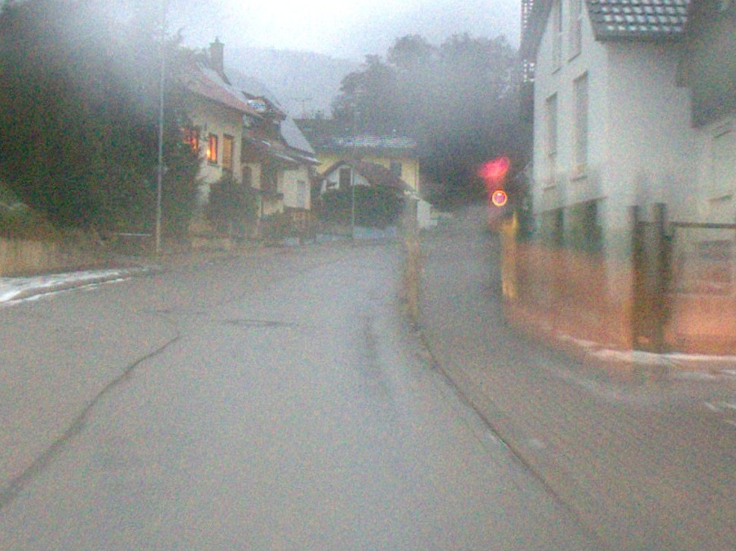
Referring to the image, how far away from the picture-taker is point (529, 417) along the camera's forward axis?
1025 centimetres

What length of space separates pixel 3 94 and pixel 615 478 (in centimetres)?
2599

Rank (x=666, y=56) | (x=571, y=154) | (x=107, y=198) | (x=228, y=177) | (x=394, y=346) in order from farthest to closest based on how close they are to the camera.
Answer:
(x=228, y=177), (x=107, y=198), (x=571, y=154), (x=666, y=56), (x=394, y=346)

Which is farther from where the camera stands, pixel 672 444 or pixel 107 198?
pixel 107 198

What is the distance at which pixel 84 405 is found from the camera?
10444mm

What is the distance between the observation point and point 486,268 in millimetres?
57039

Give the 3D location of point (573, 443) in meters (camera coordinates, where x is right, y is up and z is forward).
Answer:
(1.37, -1.06, 8.93)

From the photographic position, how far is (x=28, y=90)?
3294cm

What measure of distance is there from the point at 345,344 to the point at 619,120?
554 inches

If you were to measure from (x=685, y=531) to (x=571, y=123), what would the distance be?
86.0 feet

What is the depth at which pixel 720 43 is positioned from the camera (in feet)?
79.3

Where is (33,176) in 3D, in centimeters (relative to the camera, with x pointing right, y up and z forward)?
(-806, 229, 3135)

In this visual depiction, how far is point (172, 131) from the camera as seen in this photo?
4522cm

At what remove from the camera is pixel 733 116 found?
23.4 meters

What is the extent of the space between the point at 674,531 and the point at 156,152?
127 feet

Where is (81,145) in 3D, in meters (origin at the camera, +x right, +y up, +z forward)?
(-7.20, 3.13, 32.71)

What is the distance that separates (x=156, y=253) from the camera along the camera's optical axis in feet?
137

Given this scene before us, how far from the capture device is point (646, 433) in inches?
364

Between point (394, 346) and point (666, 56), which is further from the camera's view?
point (666, 56)

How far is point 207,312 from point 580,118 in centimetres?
1438

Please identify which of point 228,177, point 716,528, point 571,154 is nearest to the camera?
point 716,528

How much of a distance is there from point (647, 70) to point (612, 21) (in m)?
1.25

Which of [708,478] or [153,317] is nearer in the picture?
[708,478]
